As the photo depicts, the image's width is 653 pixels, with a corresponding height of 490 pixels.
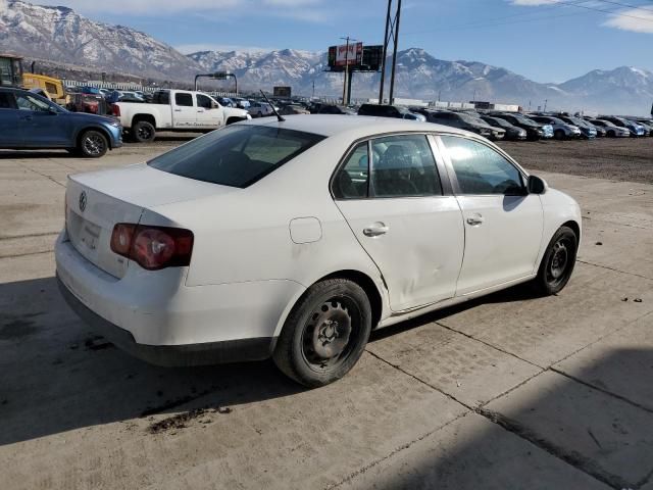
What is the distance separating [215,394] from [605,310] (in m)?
3.51

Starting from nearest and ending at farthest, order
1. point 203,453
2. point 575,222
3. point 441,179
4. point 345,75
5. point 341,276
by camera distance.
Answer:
point 203,453
point 341,276
point 441,179
point 575,222
point 345,75

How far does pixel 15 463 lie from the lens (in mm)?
2518

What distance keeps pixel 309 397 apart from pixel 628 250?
558cm

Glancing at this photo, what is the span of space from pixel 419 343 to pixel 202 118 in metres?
17.5

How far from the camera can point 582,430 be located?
9.87 ft

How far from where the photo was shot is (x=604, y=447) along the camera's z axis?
2.87m

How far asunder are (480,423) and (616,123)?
49566 mm

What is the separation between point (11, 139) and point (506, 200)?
1121 cm

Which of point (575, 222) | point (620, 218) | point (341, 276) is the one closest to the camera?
point (341, 276)

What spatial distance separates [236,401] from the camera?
3.13 m

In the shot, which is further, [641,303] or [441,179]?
[641,303]

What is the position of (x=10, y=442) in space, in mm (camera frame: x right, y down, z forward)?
(-1536, 960, 2666)

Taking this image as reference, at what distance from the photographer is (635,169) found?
18516 millimetres

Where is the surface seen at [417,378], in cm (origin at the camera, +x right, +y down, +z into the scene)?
(58, 85, 348)

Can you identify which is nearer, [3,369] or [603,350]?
[3,369]

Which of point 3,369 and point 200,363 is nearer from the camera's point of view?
point 200,363

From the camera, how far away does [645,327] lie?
450cm

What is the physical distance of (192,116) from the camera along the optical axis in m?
19.6

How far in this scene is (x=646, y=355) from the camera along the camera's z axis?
156 inches

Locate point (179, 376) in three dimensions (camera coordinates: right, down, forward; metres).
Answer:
(-0.91, 0.81, 3.37)

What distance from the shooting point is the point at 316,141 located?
3326 mm

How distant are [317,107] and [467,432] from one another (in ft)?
118
